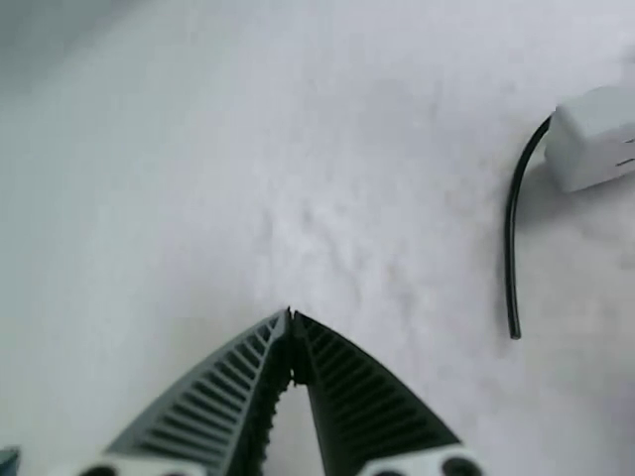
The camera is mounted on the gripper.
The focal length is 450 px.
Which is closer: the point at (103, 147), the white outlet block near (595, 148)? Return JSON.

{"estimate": "white outlet block near (595, 148)"}

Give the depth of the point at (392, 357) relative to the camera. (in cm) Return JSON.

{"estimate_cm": 15.0}

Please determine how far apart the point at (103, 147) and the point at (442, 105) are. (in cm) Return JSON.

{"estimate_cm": 16.7}

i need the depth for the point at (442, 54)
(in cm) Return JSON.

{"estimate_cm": 18.1}

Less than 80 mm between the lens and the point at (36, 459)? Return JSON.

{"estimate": false}

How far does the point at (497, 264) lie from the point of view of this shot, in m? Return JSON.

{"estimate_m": 0.149}

